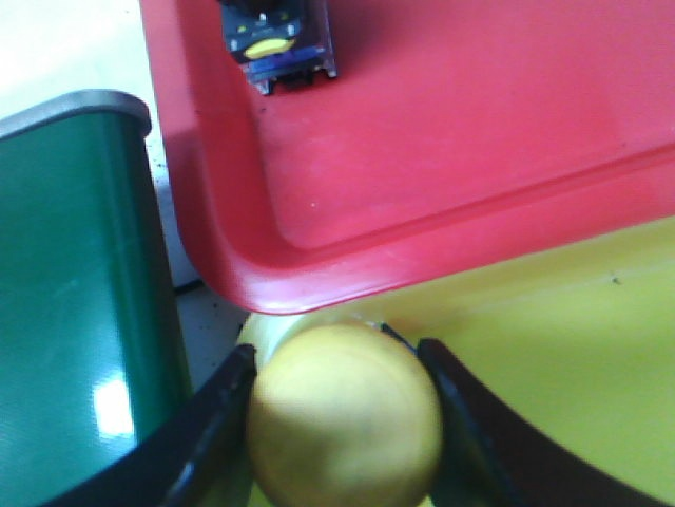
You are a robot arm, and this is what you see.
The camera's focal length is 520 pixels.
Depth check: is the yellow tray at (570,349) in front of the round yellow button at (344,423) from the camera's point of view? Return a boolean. false
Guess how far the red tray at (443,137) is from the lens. around 7.2 inches
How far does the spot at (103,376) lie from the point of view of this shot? around 4.8 inches
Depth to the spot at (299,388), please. around 3.5 inches
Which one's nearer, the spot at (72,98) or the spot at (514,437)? the spot at (514,437)
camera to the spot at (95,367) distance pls around 4.8 inches
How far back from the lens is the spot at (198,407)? around 3.4 inches
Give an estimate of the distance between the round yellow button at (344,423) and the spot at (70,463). around 2.8 inches
